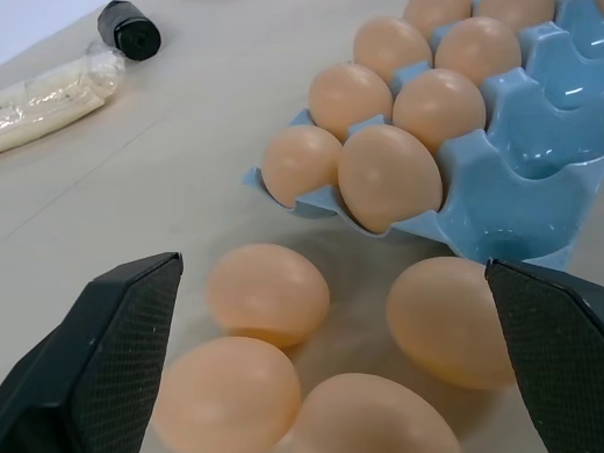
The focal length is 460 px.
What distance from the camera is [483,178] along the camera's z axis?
180 millimetres

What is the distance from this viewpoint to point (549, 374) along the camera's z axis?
76 millimetres

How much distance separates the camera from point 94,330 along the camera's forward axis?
0.211 feet

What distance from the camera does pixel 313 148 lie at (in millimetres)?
205

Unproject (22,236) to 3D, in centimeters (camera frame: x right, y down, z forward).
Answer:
(-19.5, 0.7, 31.6)

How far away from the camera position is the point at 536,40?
0.737 ft

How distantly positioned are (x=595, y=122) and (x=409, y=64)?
9.2 cm

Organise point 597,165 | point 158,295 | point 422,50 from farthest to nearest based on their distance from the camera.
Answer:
point 422,50 → point 597,165 → point 158,295

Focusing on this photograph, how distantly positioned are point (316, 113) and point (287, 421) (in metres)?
0.151

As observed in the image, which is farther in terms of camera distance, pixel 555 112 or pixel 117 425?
pixel 555 112

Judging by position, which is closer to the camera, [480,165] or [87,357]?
[87,357]

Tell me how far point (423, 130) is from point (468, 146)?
0.024m

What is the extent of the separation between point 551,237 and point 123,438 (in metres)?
0.161

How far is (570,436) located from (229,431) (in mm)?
93

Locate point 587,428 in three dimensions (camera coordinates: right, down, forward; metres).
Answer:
(0.043, 0.030, 0.067)

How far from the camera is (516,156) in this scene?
200 millimetres

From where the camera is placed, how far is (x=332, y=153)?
207 mm

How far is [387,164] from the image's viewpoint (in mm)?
181

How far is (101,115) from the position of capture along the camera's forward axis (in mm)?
431

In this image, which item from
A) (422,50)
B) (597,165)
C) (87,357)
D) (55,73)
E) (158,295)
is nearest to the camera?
(87,357)

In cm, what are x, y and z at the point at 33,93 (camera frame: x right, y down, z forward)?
(-24.1, -12.0, 41.1)

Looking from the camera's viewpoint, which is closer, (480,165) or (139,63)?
(480,165)

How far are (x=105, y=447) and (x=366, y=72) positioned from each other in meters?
0.206
